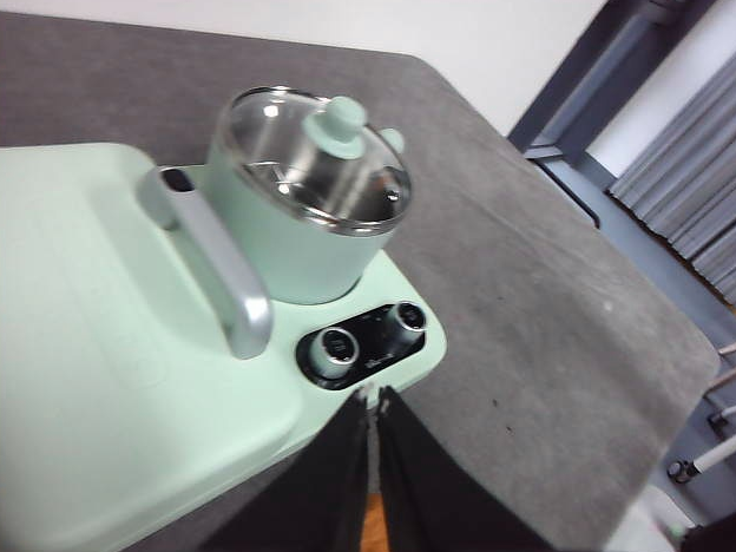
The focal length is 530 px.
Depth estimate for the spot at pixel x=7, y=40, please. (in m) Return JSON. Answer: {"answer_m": 0.553}
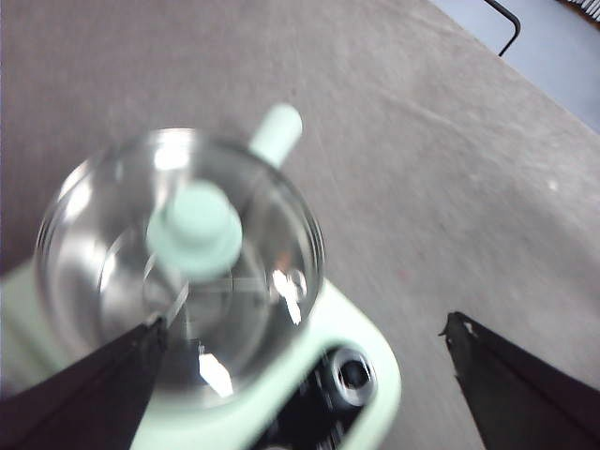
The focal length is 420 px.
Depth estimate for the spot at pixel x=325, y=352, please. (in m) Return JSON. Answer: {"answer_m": 0.322}
